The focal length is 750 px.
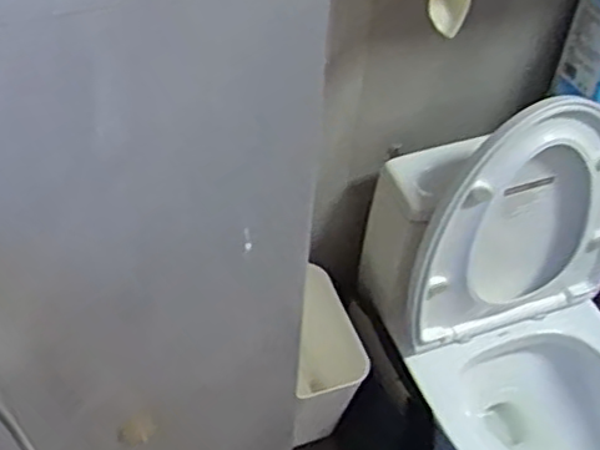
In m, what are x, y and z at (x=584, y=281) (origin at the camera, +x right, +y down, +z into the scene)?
(0.497, 0.099, 1.311)

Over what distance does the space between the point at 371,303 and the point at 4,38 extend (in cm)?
91.0

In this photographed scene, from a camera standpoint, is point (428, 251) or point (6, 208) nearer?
point (6, 208)

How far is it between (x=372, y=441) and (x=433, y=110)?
2.034ft

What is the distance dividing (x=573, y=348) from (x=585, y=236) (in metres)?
0.216

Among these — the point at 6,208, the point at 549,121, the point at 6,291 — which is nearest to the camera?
the point at 6,208

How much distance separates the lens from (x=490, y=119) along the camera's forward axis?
1.375 metres

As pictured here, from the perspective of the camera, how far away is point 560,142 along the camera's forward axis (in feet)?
3.571

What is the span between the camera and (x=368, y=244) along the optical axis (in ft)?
4.274

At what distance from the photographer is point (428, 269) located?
117.7cm

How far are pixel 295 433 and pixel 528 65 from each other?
741 mm

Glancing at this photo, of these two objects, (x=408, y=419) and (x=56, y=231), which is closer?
(x=56, y=231)

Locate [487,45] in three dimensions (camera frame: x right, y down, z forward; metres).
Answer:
(0.308, -0.295, 1.254)

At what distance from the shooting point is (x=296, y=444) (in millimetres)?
1317

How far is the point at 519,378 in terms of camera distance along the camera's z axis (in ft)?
4.557

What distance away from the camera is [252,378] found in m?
1.088

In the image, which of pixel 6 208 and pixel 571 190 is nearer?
pixel 6 208

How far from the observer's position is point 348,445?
1.371 m

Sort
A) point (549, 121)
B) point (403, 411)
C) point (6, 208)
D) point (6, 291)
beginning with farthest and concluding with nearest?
1. point (403, 411)
2. point (549, 121)
3. point (6, 291)
4. point (6, 208)

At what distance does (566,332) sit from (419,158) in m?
0.428

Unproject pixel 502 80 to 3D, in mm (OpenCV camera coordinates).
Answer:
(347, -248, 1307)

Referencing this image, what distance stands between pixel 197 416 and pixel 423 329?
40.5 cm

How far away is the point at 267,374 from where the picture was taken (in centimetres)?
110.3
